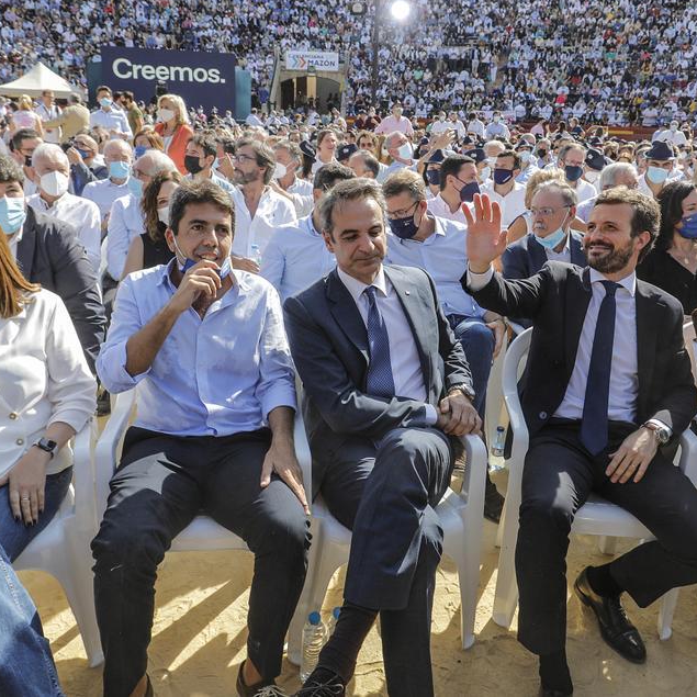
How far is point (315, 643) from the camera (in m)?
2.436
